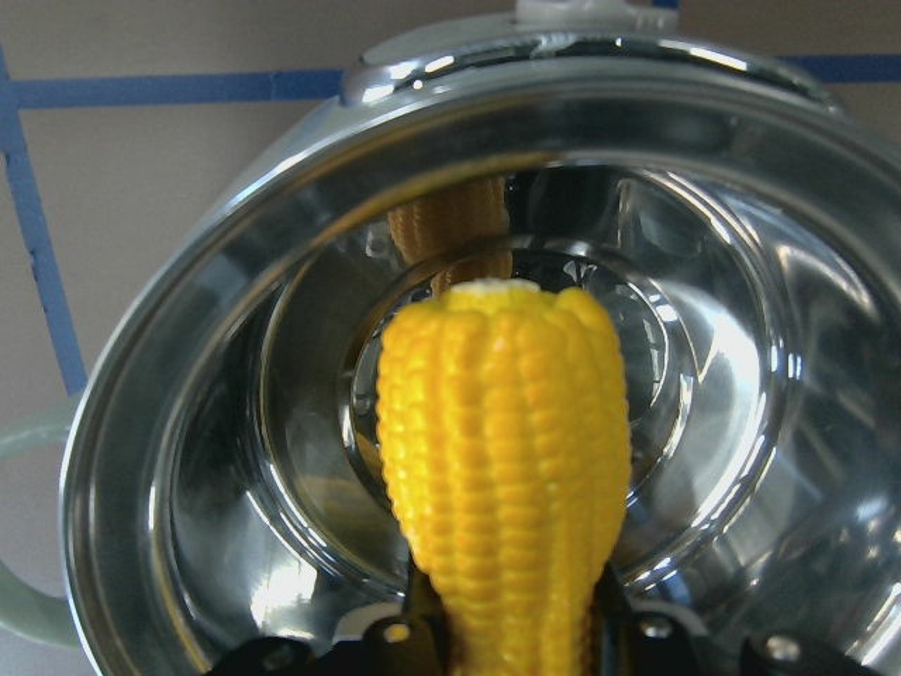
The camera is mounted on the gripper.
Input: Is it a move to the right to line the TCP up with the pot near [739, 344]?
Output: Yes.
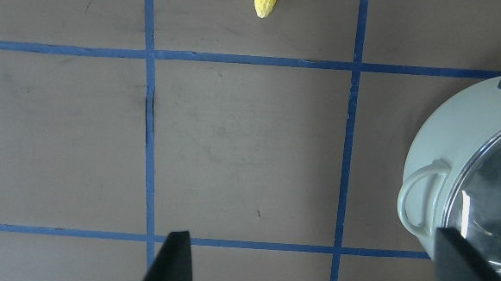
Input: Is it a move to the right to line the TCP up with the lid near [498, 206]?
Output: Yes.
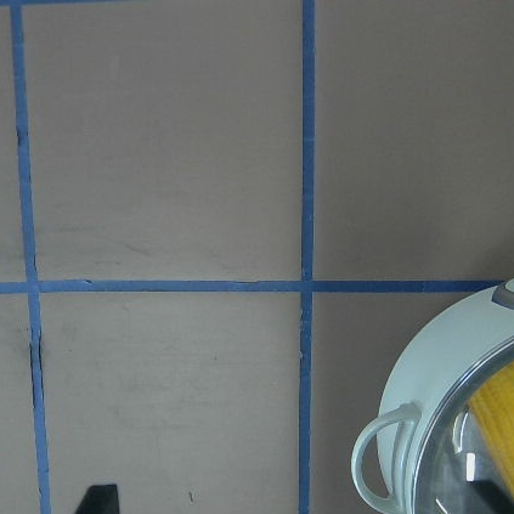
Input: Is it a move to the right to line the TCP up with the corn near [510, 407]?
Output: Yes.
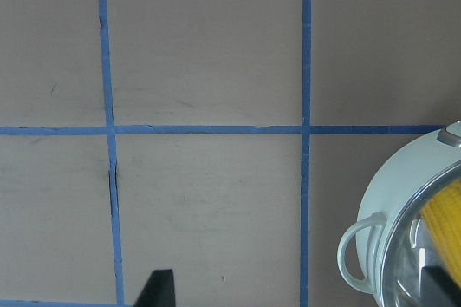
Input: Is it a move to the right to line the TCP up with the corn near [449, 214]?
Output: Yes.
